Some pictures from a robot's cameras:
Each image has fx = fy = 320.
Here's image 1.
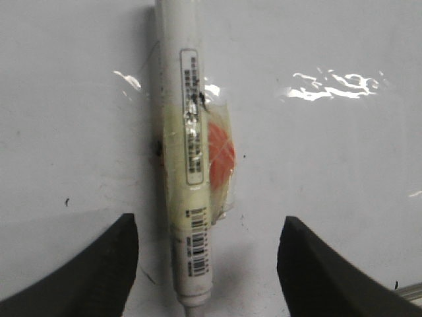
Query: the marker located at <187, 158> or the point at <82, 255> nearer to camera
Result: the point at <82, 255>
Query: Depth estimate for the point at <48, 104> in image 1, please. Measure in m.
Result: about 0.118 meters
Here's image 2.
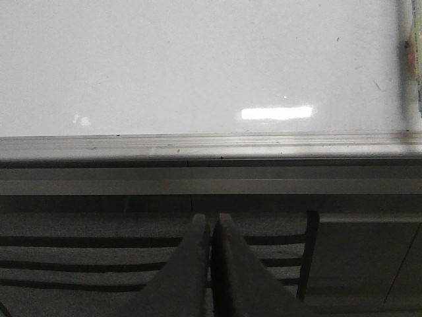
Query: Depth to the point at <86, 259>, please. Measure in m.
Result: about 0.392 meters
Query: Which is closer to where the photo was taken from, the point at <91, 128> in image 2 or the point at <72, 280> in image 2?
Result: the point at <91, 128> in image 2
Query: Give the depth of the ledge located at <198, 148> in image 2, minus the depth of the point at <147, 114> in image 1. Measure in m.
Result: 0.126 meters
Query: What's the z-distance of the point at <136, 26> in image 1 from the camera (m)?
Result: about 0.124 meters
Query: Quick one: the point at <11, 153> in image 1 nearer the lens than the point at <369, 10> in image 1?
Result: yes
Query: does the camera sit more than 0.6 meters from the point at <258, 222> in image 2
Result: no
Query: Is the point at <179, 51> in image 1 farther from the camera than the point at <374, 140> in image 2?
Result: no
